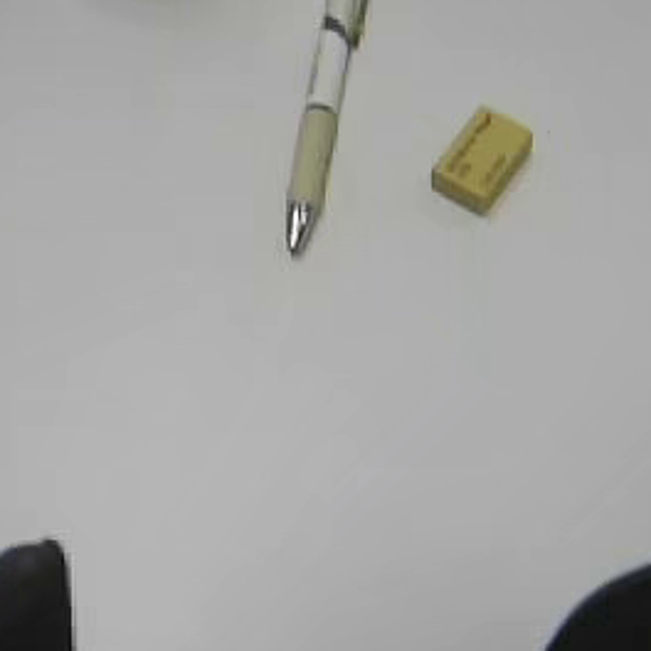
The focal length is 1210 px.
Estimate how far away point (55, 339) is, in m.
0.364
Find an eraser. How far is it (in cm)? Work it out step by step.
Pixel: (477, 166)
Endpoints: (454, 198), (512, 121)
Size in the image = √((512 − 454)² + (198 − 121)²) = 96 px
Actual size ≈ 3.1 cm
Distance = focal length × actual size ÷ size in the image = 1210 × 3.1 ÷ 96 = 39.1 cm
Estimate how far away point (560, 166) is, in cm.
38.6
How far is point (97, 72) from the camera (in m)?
0.413
